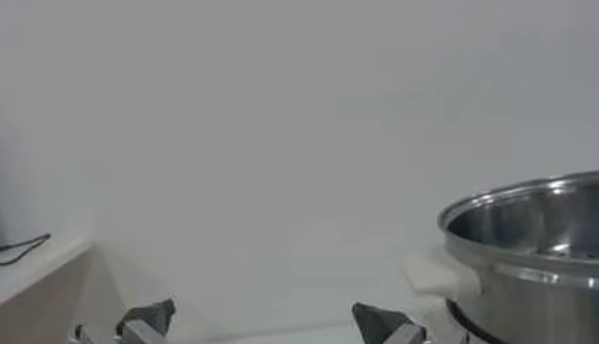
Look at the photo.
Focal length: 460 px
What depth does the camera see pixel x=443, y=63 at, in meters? About 0.690 m from the camera.
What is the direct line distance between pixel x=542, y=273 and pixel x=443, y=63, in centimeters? I'd say 45.2 cm.
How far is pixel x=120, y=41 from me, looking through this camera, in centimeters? 70.9 cm from the camera.
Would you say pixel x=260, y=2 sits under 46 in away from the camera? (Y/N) Y
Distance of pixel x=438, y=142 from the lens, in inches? It's about 27.6 in away.
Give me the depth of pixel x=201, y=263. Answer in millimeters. Somewhere near 730 mm.
